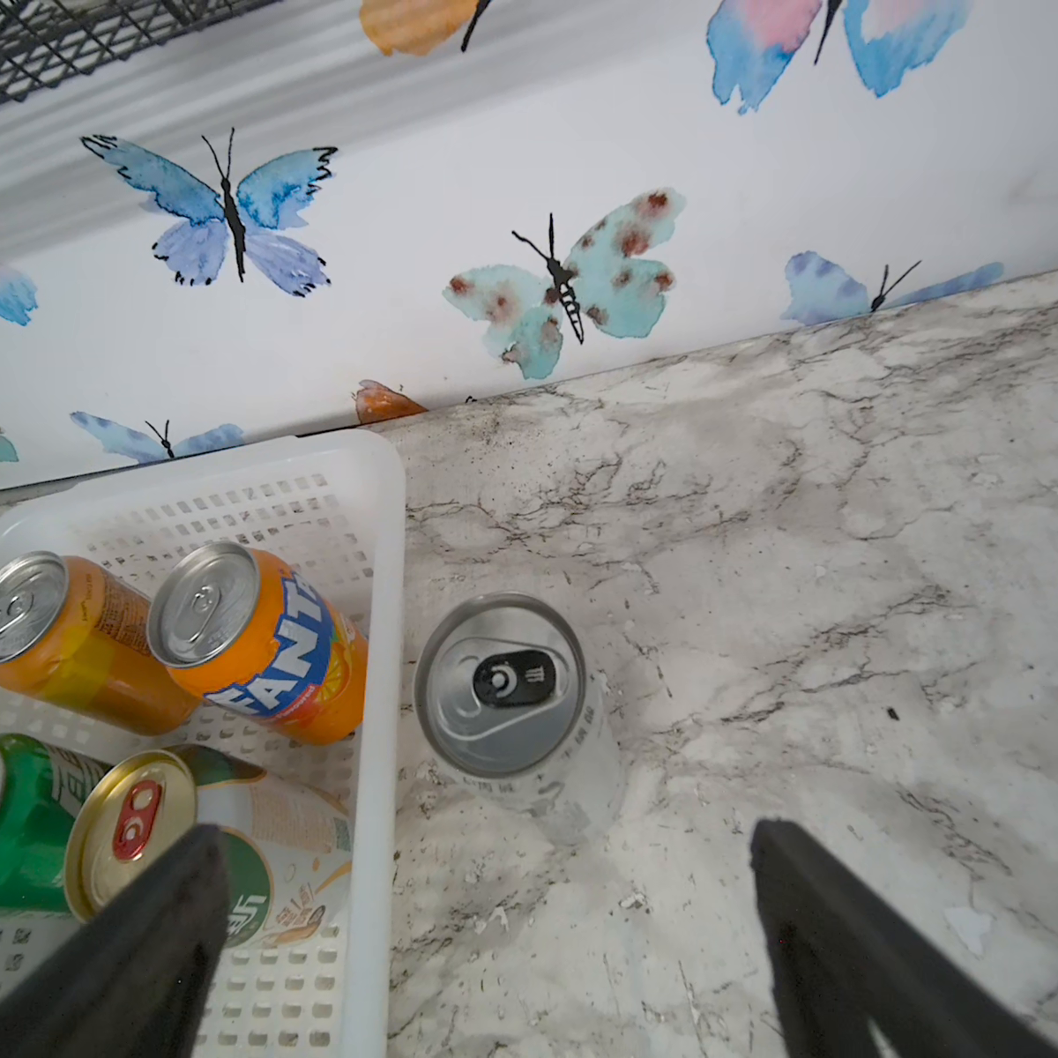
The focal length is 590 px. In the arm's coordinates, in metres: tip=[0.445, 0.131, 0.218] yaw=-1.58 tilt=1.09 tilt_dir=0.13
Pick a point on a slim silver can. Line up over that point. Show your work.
Slim silver can: at (500, 681)
Going straight down, the gripper lands at: (597, 935)
Offset right in the picture: about -0.010 m
Offset up in the picture: about 0.053 m
Picture right, in the arm's axes = (cos(yaw), sin(yaw)) = (cos(-1.58), sin(-1.58)) = (-0.009, -1.000)
Picture up, in the arm's axes = (-sin(yaw), cos(yaw)) = (1.000, -0.009)
Move = offset right * picture right + offset up * picture up = -0.010 * (-0.009, -1.000) + 0.053 * (1.000, -0.009) = (0.053, 0.010) m
New position = tip + move = (0.445, 0.131) + (0.053, 0.010) = (0.498, 0.141) m
Length of the move = sqrt(0.053^2 + 0.010^2) = 0.054 m
Lined up already (within 0.02 m)? 0.054 >= 0.02, so no
